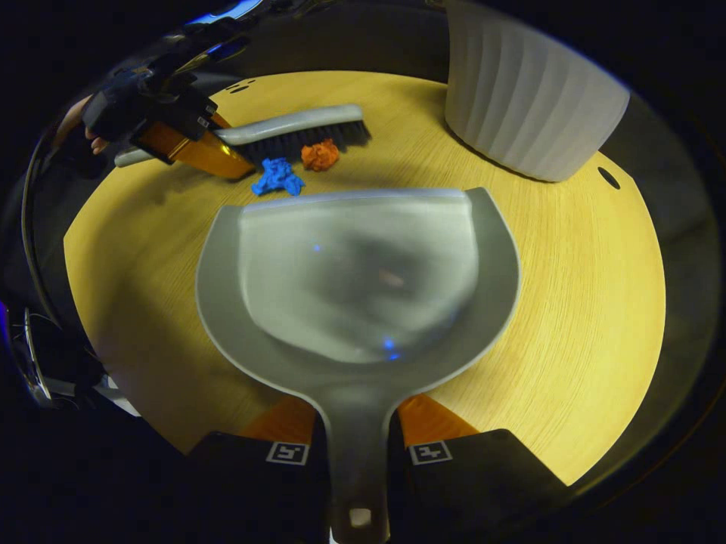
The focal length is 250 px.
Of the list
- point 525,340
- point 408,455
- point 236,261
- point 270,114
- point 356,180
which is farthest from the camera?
point 270,114

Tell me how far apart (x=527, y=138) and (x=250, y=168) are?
25.6cm

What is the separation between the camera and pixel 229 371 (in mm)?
137

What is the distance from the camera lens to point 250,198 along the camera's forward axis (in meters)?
0.196

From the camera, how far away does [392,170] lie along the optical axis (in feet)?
0.644

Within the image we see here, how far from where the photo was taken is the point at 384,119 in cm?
23.5

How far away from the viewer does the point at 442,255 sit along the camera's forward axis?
161 millimetres

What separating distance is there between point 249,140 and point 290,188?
6.5cm

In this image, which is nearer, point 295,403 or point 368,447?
point 368,447

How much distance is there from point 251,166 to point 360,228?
0.132 metres

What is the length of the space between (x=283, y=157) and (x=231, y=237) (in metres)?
0.100

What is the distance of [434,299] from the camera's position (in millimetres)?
152

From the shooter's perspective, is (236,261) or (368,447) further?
(236,261)

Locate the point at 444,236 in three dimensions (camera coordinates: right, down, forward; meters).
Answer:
(0.058, -0.028, 0.163)

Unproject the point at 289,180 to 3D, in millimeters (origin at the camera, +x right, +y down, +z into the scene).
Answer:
(-63, -90, 189)

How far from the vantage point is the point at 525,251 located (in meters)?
0.157

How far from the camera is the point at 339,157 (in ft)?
0.681

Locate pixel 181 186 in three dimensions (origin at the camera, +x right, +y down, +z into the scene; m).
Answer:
(-0.221, -0.123, 0.218)

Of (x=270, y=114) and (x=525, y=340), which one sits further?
(x=270, y=114)

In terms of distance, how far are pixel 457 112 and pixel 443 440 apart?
29.0 cm

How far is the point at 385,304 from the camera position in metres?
0.155

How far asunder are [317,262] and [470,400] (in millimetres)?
147

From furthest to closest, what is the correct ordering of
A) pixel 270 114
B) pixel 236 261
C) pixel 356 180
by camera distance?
pixel 270 114, pixel 356 180, pixel 236 261
